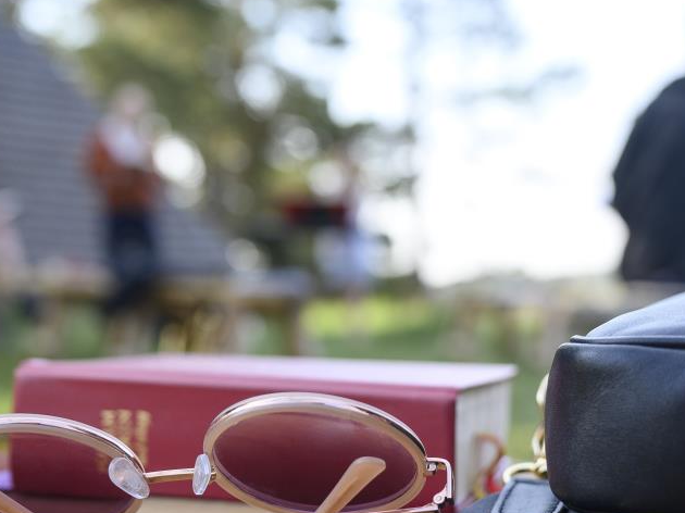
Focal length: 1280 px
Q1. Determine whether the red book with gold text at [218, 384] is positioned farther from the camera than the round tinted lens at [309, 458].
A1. Yes

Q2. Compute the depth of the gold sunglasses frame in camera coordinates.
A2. Around 349mm

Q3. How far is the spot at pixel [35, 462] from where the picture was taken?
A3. Around 392mm

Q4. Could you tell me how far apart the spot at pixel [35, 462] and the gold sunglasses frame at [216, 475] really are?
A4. Around 76mm

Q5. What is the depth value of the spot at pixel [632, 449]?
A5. Around 301mm

